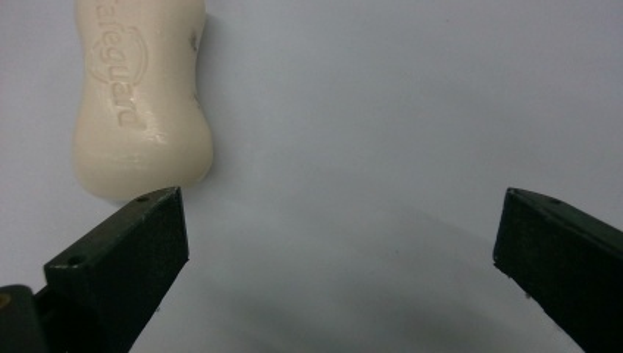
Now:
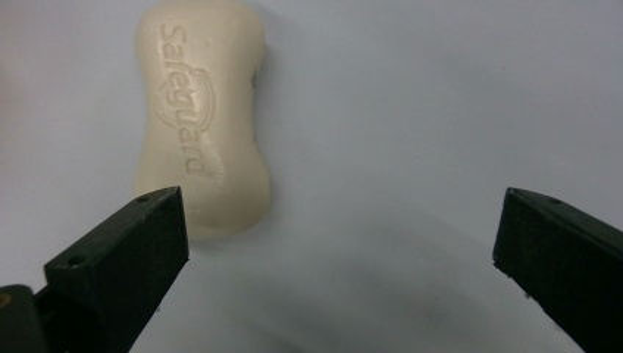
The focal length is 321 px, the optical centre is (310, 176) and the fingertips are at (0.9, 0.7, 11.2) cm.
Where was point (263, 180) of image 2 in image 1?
[204, 135]
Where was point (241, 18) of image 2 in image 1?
out of view
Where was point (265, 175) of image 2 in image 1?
[206, 130]
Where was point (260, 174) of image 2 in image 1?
[201, 129]
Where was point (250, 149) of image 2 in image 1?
[189, 104]
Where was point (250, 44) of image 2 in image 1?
[188, 7]
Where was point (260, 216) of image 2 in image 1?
[202, 171]
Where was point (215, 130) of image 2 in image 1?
[148, 83]
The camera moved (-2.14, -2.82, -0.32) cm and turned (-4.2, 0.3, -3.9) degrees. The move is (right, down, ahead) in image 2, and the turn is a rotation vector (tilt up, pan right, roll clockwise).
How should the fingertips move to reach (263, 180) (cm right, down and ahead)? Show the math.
Same point in image 1: (204, 135)
Lens distortion: small
With the camera's turn undone = (204, 135) rotated by (4.2, -0.3, 3.9) degrees = (205, 103)
Parallax in y = 103 - 180 = -77 px
Pixels from centre = 103 - 176 = -73 px
Depth = (focal length · move down - pixels from centre · move ahead) / parallax = (321 · (-2.82) - (-73) · (-0.32)) / (-77) = (-905.22 - 23.36) / (-77) = -928.58 / (-77) = 12.1 cm
Right of the camera = (x - centre x) · depth / focal length = (263 - 310) · 12.1 / 321 = -1.8 cm
Down from the camera = (y - centre y) · depth / focal length = (180 - 176) · 12.1 / 321 = 0.2 cm
Offset = (right, down, depth) - fingertips = (-1.8, 0.2, 12.1) - (0.9, 0.7, 11.2) = (-2.7, -0.5, 0.9) cm
Between the fingers? maybe
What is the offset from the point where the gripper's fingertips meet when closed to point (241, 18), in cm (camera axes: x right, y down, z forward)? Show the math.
Same point in image 1: out of view, so can't triangulate
Depth ≈ 11.9 cm
Right of the camera = (x - centre x) · depth / focal length = (241 - 310) · 11.9 / 321 = -2.6 cm
Down from the camera = (y - centre y) · depth / focal length = (18 - 176) · 11.9 / 321 = -5.9 cm
Offset = (right, down, depth) - fingertips = (-2.6, -5.9, 11.9) - (0.9, 0.7, 11.2) = (-3.5, -6.6, 0.7) cm
Between the fingers? no
